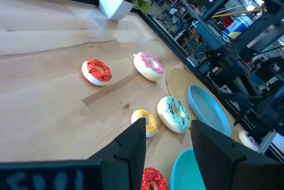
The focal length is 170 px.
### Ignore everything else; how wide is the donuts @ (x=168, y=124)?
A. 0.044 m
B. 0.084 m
B

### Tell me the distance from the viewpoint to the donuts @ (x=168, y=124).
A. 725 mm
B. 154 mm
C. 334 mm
C

